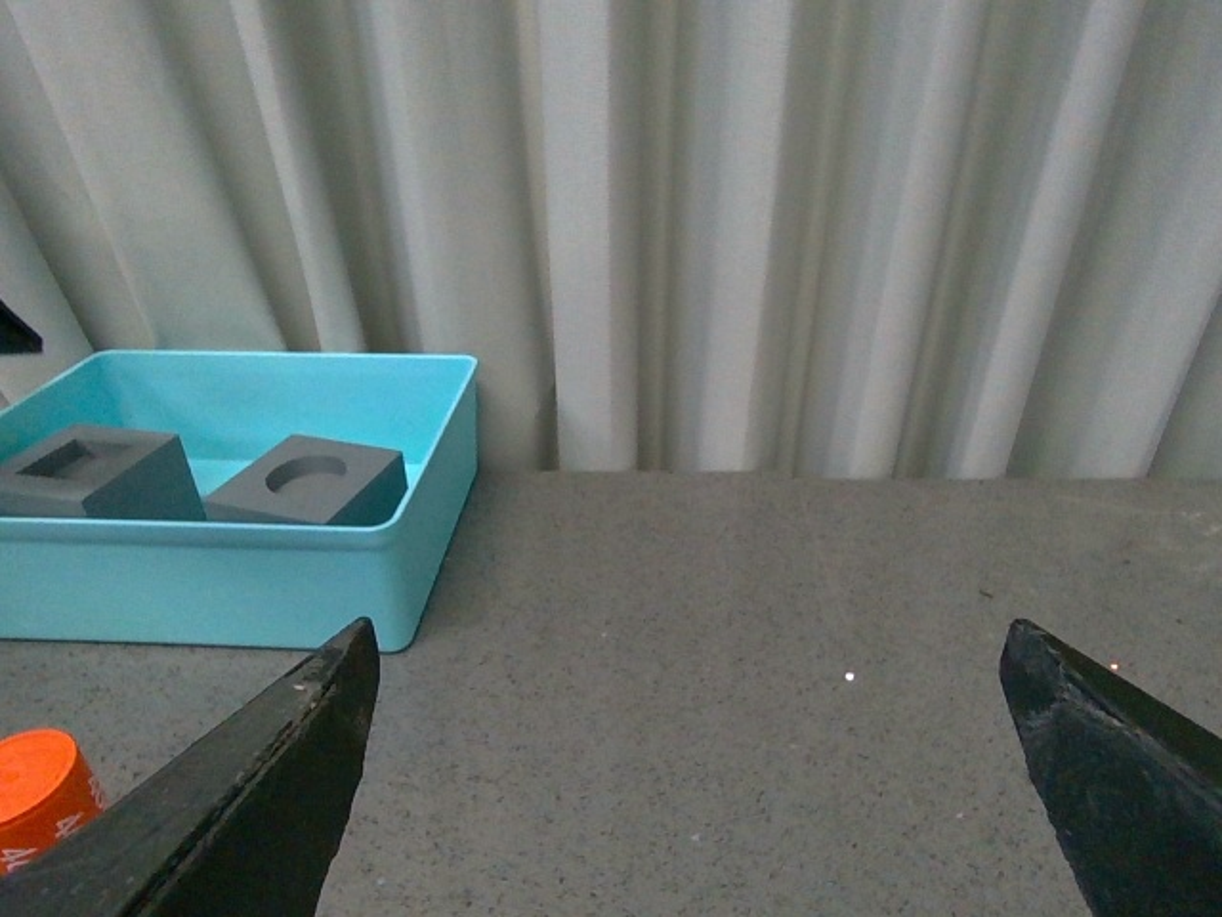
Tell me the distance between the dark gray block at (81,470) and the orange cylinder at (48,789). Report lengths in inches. Roughly 11.9 inches.
